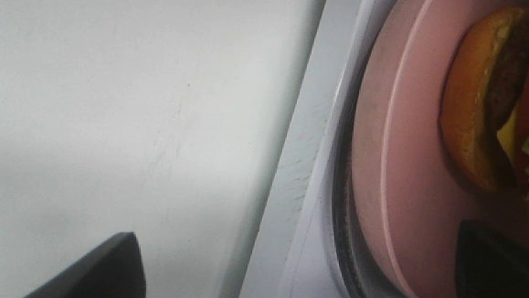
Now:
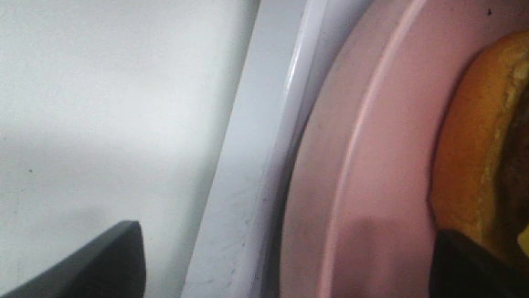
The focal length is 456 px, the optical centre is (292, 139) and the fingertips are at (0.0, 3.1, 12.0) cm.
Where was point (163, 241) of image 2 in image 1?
[261, 131]
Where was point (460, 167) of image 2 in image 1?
[461, 94]
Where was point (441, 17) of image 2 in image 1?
out of view
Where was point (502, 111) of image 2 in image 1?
[489, 57]
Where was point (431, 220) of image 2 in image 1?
[440, 135]
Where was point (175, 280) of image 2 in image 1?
[271, 159]
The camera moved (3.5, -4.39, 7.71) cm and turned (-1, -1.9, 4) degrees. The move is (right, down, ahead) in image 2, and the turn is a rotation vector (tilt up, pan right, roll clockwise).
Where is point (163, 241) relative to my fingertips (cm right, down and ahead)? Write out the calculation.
In image 1: (261, 131)
Lens distortion: small
With the camera's turn undone = (261, 131) rotated by (1, 1.9, -4) degrees = (275, 125)
Disparity in y = 125 - 241 = -116 px
Pixels from centre = 125 - 139 = -14 px
Depth = (focal length * move down - pixels from centre * move ahead) / disparity = (456 * (-4.39) - (-14) * 7.71) / (-116) = (-2001.84 - (-107.94)) / (-116) = -1893.9 / (-116) = 16.3 cm
Right of the camera = (x - centre x) * depth / focal length = (163 - 292) * 16.3 / 456 = -4.6 cm
Down from the camera = (y - centre y) * depth / focal length = (241 - 139) * 16.3 / 456 = 3.6 cm
From the fingertips = (right, down, depth) - fingertips = (-4.6, 3.6, 16.3) - (0.0, 3.1, 12.0) = (-4.6, 0.5, 4.3) cm
Would closing now pinch that exact spot? no
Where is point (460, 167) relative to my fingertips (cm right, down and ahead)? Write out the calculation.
In image 1: (461, 94)
Lens distortion: small
With the camera's turn undone = (461, 94) rotated by (1, 1.9, -4) degrees = (475, 73)
Disparity in y = 73 - 167 = -94 px
Pixels from centre = 73 - 139 = -66 px
Depth = (focal length * move down - pixels from centre * move ahead) / disparity = (456 * (-4.39) - (-66) * 7.71) / (-94) = (-2001.84 - (-508.86)) / (-94) = -1492.98 / (-94) = 15.9 cm
Right of the camera = (x - centre x) * depth / focal length = (460 - 292) * 15.9 / 456 = 5.9 cm
Down from the camera = (y - centre y) * depth / focal length = (167 - 139) * 15.9 / 456 = 1.0 cm
From the fingertips = (right, down, depth) - fingertips = (5.9, 1.0, 15.9) - (0.0, 3.1, 12.0) = (5.9, -2.1, 3.9) cm
Would closing now pinch that exact spot? no
